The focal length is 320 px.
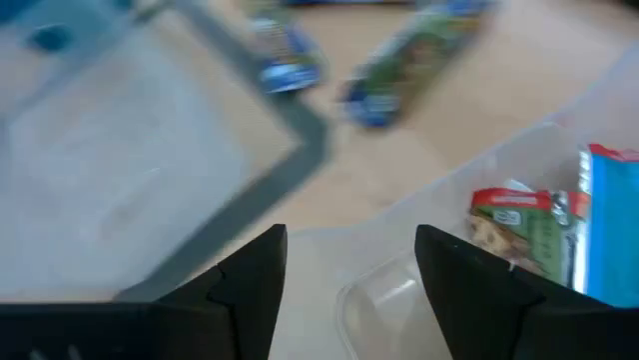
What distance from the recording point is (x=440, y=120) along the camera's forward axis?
0.20 metres

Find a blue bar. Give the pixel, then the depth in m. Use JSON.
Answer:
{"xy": [609, 230], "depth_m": 0.114}

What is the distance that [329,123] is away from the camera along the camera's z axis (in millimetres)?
228

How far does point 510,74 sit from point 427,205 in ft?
0.34

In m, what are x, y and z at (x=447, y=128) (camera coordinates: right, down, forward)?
(0.079, -0.034, 0.200)

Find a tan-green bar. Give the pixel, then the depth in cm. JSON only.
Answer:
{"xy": [514, 225], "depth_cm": 12.3}

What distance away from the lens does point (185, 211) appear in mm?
229

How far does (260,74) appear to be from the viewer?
27.0 cm

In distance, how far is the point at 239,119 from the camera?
0.837 ft

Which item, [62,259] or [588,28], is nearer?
[588,28]

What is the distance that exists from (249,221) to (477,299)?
161mm

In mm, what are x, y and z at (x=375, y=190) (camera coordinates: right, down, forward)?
(34, 4, 196)

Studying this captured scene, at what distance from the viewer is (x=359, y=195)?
0.649 feet

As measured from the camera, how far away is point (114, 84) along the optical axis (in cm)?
29.8

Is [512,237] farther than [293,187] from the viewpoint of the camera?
No

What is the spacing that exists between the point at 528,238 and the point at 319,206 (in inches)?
4.46

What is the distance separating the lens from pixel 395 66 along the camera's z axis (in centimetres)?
22.9

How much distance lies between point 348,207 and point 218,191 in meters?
0.10

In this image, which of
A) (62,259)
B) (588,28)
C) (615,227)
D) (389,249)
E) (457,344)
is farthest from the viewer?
(62,259)
